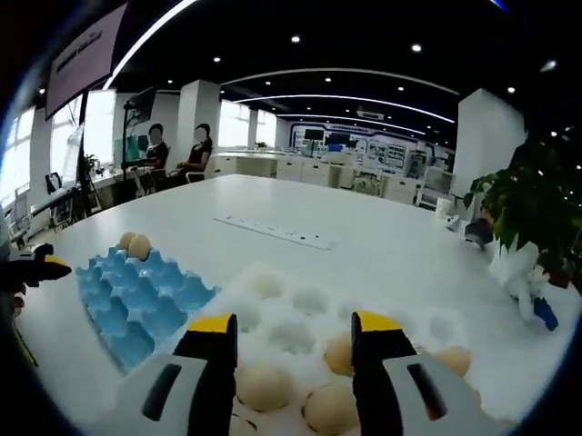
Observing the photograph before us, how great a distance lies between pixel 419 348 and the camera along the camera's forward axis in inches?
5.04

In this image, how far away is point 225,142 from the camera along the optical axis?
5.29 metres

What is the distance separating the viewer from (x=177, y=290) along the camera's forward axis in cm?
19.1

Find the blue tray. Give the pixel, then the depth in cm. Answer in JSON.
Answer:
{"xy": [136, 295], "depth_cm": 16.0}

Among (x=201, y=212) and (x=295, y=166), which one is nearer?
(x=201, y=212)

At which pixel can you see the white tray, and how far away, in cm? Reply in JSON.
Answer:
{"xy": [300, 305], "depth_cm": 18.9}

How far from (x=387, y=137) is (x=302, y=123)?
3.04m

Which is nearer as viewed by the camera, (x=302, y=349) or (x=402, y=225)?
(x=302, y=349)

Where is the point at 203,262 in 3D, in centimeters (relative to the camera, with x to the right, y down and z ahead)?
(-15.0, 6.2, 28.8)

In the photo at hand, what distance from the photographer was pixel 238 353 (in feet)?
0.41

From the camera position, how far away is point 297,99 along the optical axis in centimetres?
535.3

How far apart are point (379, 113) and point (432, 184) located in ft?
15.11

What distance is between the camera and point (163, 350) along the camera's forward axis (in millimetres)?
107

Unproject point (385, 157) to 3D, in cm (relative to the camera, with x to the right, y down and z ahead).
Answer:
(309.3, -231.5, 571.4)

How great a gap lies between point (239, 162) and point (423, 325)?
11.160 ft

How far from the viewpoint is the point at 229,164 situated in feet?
10.36

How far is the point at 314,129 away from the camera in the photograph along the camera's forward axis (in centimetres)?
534.9

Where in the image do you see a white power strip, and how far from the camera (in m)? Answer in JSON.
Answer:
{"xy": [273, 233], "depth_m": 0.413}

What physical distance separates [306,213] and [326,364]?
45.6 cm
